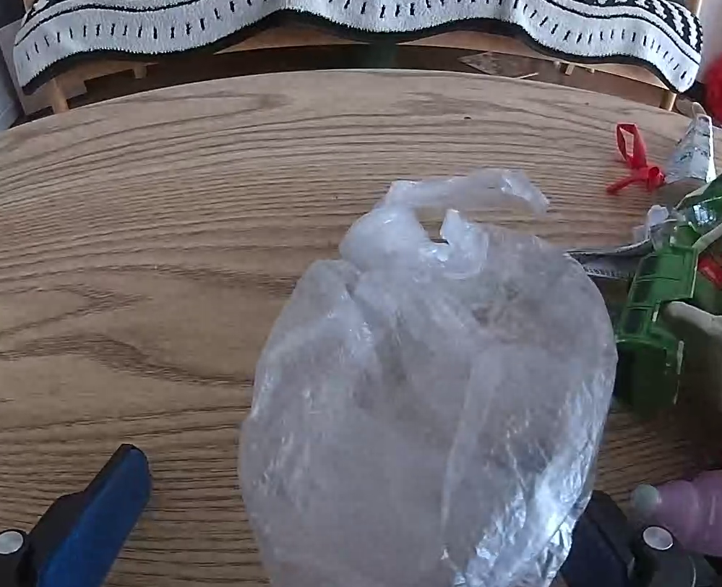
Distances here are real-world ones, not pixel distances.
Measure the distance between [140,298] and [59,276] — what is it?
0.045 meters

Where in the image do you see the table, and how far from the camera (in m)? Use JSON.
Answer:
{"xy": [52, 302], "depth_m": 0.144}

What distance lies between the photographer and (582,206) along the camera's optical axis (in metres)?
0.195

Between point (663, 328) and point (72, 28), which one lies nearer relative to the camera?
point (663, 328)

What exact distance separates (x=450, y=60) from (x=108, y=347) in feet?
5.240

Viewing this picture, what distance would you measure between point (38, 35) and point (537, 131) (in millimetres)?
973

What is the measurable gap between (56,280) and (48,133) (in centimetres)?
15.6

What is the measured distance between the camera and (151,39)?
0.705 m

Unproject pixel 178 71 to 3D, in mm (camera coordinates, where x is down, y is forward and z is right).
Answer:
(-763, 1283, -600)

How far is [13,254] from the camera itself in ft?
0.527

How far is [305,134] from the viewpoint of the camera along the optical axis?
0.714 feet

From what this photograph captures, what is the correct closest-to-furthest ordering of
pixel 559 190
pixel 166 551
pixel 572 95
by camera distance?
pixel 166 551
pixel 559 190
pixel 572 95

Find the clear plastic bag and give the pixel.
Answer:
(428,425)

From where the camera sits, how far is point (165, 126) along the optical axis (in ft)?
0.737

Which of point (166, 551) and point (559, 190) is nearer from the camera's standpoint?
point (166, 551)

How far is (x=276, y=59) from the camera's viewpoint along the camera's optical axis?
1.280 metres

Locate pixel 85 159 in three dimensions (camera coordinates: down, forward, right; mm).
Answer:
(-78, 207, -152)

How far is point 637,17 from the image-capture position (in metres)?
0.738

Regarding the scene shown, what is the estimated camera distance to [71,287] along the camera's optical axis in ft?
0.489
